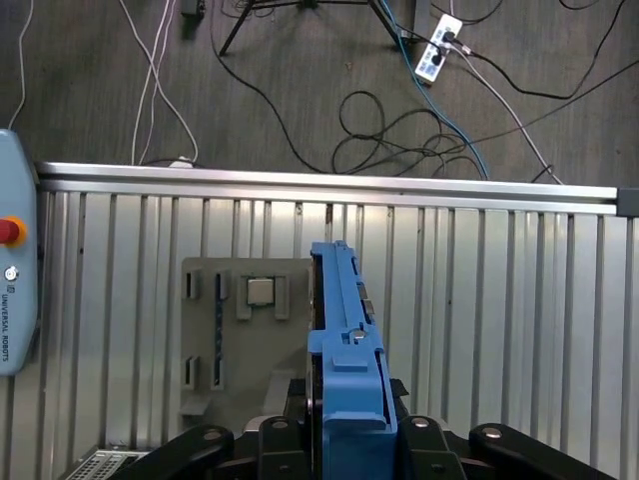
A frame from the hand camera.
Quick one: depth of the small chip seen at (262, 290) (centimeters)? A rough figure will do. Say it as you would aloud.
=> Forty-nine centimetres.
How far would I have to move to get from the surface at (130, 63) to the ribbed metal table seen at (500, 300) in a straight line (centimeters)? A rough figure will do. Say it as you would aloud.
=> One hundred forty-two centimetres.
How far back from the disk seen at (360, 334) is the ribbed metal table seen at (500, 300) along the optical axis (centimeters)? A rough figure will do. Say it as you would aloud.
=> Thirty-seven centimetres.
Between the disk seen at (360, 334) and the surface at (530, 163), what's the distance (centimeters)? A rough figure will do. Say it as you would aloud.
=> One hundred forty-seven centimetres.
Camera distance of the surface at (130, 63) (centimeters)? A rough figure will do. Say it as you would aloud.
=> One hundred thirty-seven centimetres.
In this picture, how far from the camera is the surface at (110, 126) (centimeters)? A rough figure will do. Say it as you would aloud.
=> One hundred thirty-six centimetres.
Tell me how far into the scene the surface at (304, 166) sits, measured from the camera. Give it in centimeters. A rough figure will do. Say it as you would aloud.
=> One hundred thirty-six centimetres.
Out of the surface at (530, 163) and the grey fixture plate seen at (205, 341), which one is the farther away?
=> The surface at (530, 163).
